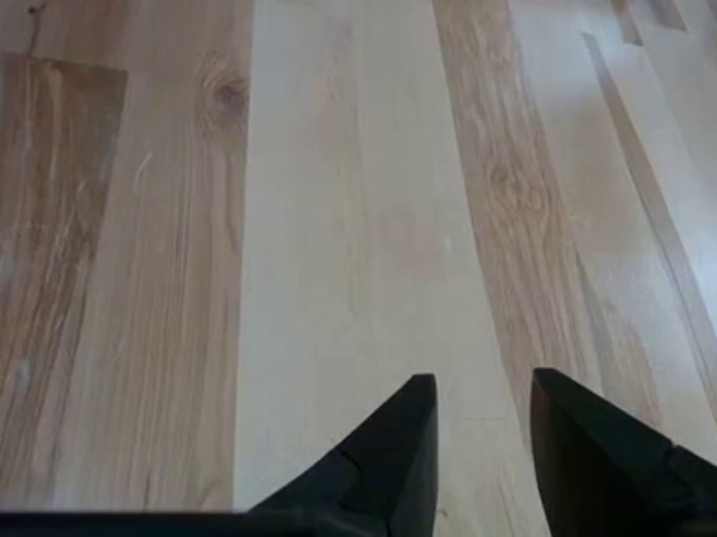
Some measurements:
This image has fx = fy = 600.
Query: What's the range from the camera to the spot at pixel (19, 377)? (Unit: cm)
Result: 17.4
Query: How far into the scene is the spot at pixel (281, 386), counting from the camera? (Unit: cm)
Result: 18.8
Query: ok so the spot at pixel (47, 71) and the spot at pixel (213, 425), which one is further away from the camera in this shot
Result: spot at pixel (47, 71)
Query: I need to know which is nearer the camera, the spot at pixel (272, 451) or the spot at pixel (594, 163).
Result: spot at pixel (272, 451)
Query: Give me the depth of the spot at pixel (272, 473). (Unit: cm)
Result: 17.4
